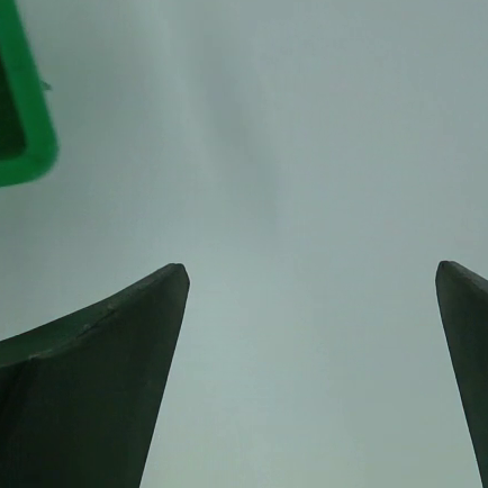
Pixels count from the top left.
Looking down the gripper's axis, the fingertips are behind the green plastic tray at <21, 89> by 11 cm.
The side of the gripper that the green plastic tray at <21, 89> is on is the left.
